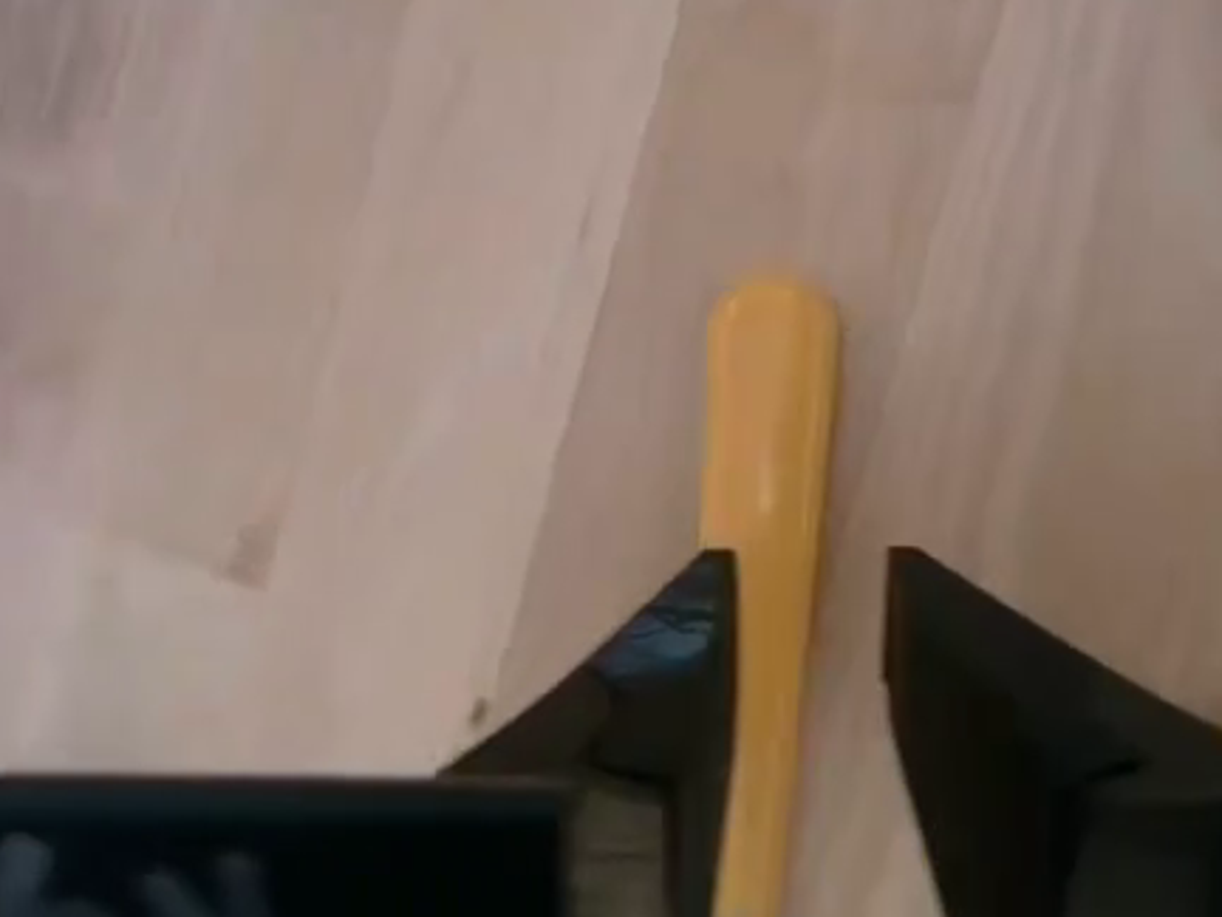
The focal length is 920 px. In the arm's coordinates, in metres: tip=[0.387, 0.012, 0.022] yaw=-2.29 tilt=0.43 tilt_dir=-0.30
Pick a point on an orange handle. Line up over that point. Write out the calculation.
Orange handle: at (765, 391)
Where the gripper would land: (810, 584)
Error right in the image ~ -0.006 m
Error up in the image ~ 0.027 m
Image right, in the arm's axes = (cos(yaw), sin(yaw)) = (cos(-2.29), sin(-2.29)) = (-0.659, -0.752)
Image up, in the arm's axes = (-sin(yaw), cos(yaw)) = (0.752, -0.659)
Move = error right * image right + error up * image up = -0.006 * (-0.659, -0.752) + 0.027 * (0.752, -0.659) = (0.024, -0.013) m
New position = tip + move = (0.387, 0.012) + (0.024, -0.013) = (0.411, -0.001) m
Length of the move = sqrt(0.024**2 + (-0.013)**2) = 0.027 m
Lined up to begin with (within 0.02 m)? 0.027 >= 0.02, so no
